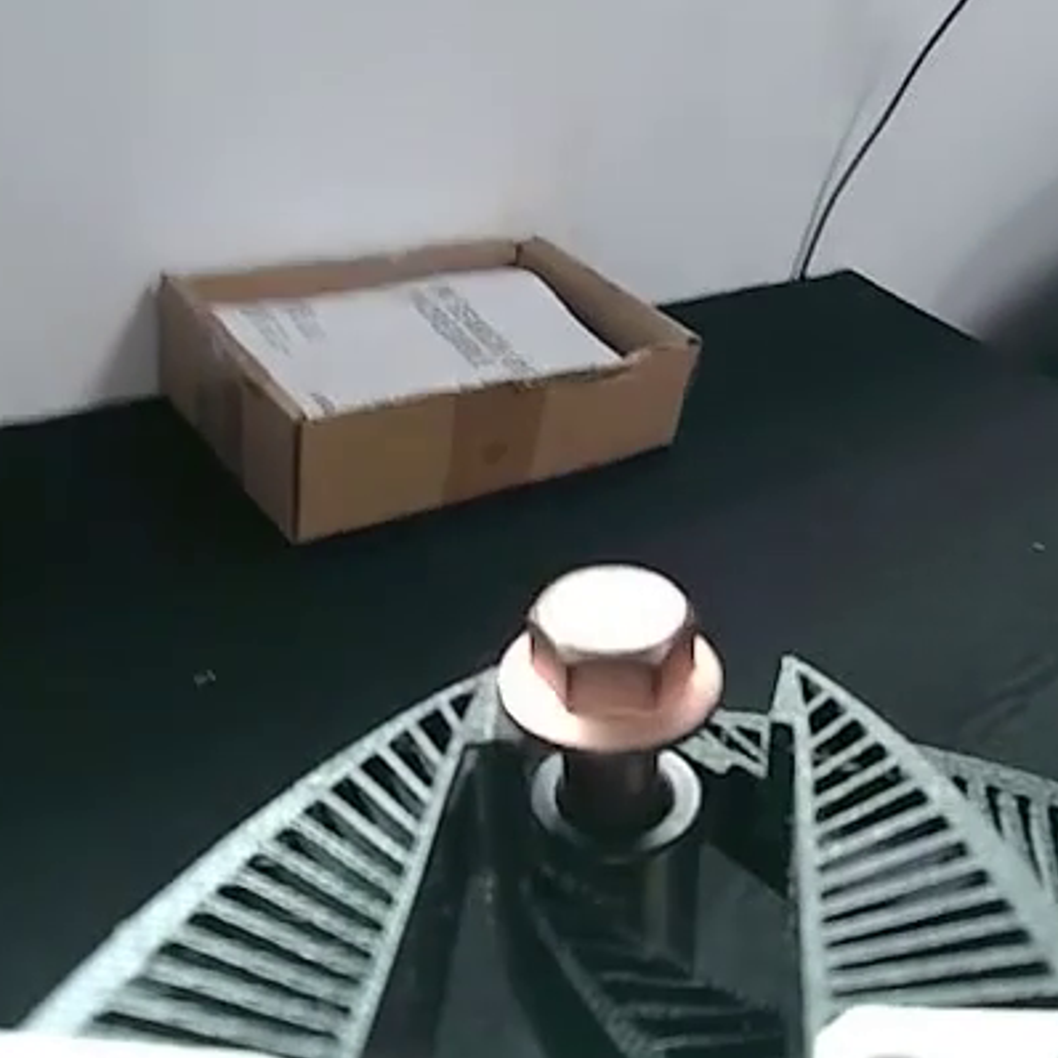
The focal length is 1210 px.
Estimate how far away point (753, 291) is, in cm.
68.2
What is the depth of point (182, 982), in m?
0.084
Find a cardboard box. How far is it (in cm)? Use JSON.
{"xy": [354, 469], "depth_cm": 40.5}
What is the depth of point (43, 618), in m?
0.345
